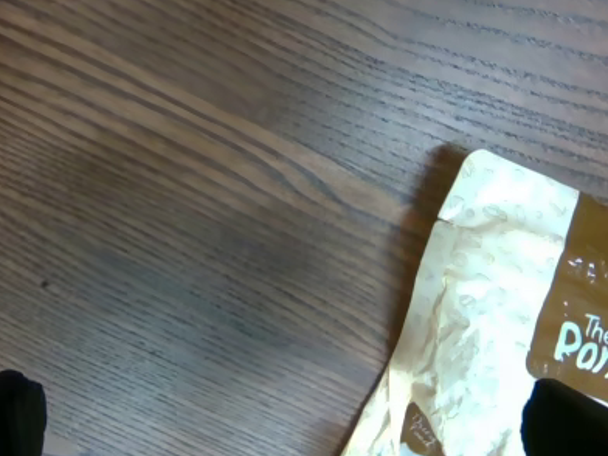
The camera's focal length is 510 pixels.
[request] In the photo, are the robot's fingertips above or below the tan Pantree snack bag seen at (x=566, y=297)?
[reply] below
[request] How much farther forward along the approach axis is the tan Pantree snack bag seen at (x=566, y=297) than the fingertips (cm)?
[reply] 7.4
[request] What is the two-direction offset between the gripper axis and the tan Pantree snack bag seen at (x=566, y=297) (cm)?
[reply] 10.0 to the right; 2.7 down
